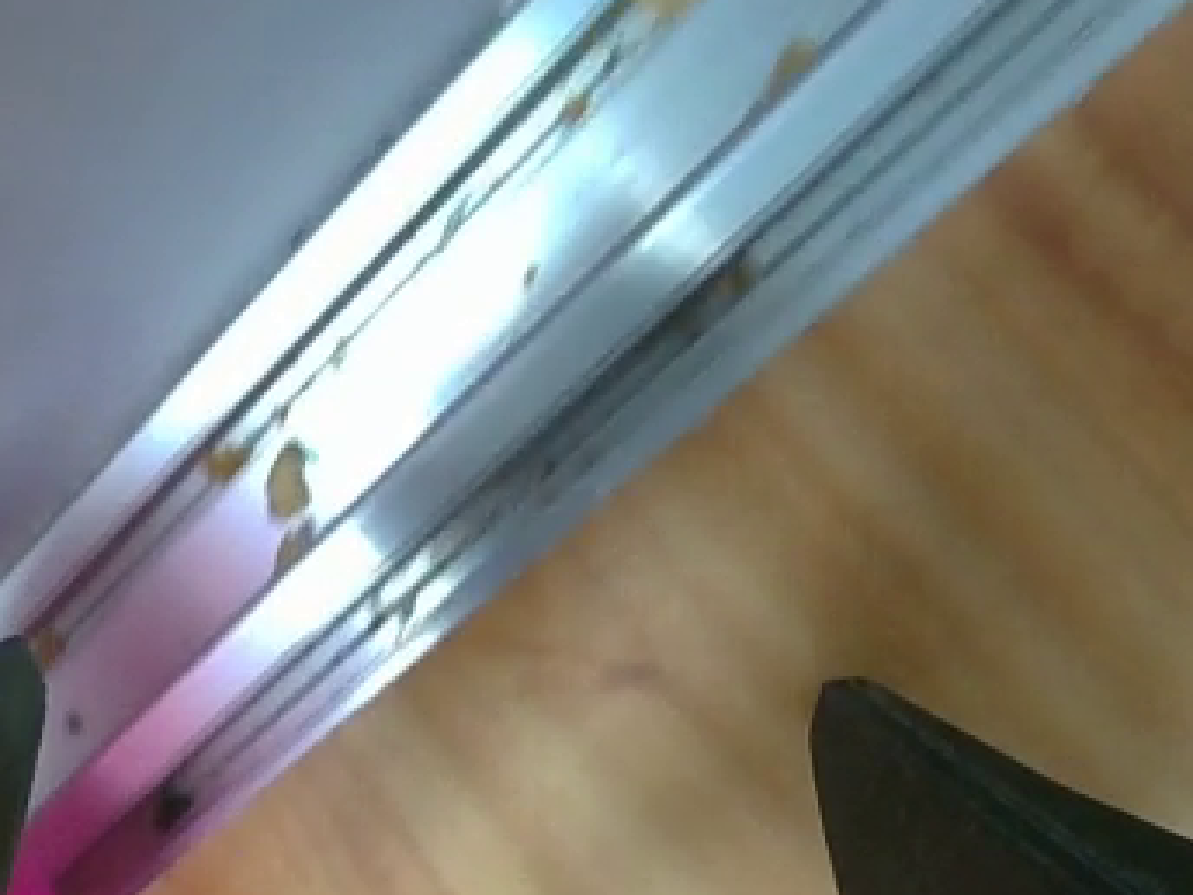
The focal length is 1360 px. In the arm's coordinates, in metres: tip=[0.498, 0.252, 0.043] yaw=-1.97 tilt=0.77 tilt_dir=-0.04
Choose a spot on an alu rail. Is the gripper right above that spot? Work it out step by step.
Alu rail: at (681, 140)
Spot straight below the gripper: (469, 657)
Offset right in the picture ≈ 0.017 m
Offset up in the picture ≈ 0.065 m
Picture right, in the arm's axes = (cos(yaw), sin(yaw)) = (cos(-1.97), sin(-1.97)) = (-0.389, -0.921)
Picture up, in the arm's axes = (-sin(yaw), cos(yaw)) = (0.921, -0.389)
Move = offset right × picture right + offset up × picture up = 0.017 × (-0.389, -0.921) + 0.065 × (0.921, -0.389) = (0.053, -0.041) m
Target = tip + move = (0.498, 0.252) + (0.053, -0.041) = (0.551, 0.211) m
Distance to move = √(0.053² + (-0.041)²) = 0.067 m
Lined up (within 0.02 m)? 0.067 ≥ 0.02, so no
